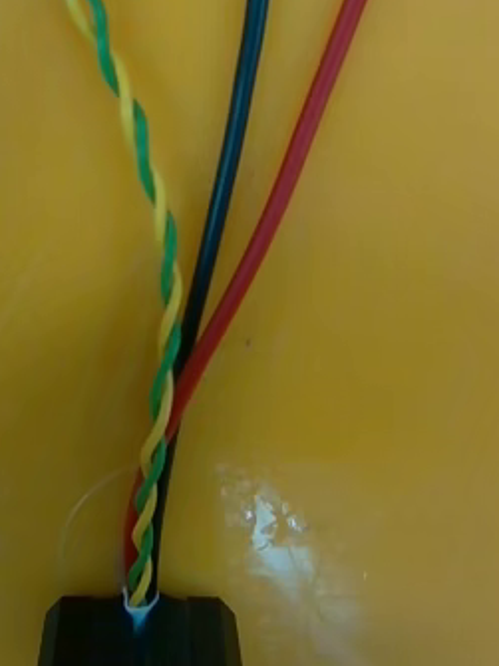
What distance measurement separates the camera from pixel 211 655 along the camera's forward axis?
0.312 feet

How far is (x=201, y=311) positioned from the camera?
0.08 metres

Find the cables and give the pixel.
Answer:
(171,360)

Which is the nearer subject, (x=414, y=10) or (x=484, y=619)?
(x=414, y=10)

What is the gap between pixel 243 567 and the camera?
99 mm

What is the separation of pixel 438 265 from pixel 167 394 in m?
0.03

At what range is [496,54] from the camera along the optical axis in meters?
0.07

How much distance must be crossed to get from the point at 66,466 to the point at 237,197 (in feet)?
0.12

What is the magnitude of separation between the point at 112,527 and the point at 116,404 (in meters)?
0.02

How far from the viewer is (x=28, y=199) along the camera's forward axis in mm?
73

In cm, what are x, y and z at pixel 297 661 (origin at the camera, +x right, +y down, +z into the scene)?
(0.6, 4.2, 10.8)

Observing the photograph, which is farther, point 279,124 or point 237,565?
point 237,565

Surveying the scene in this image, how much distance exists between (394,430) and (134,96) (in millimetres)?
47

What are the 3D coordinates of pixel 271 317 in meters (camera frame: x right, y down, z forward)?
(0.002, -0.002, 0.082)

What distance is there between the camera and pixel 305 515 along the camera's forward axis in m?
0.10

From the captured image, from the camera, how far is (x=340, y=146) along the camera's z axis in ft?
0.24

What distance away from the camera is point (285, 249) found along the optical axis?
0.258 feet

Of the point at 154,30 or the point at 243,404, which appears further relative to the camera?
the point at 243,404
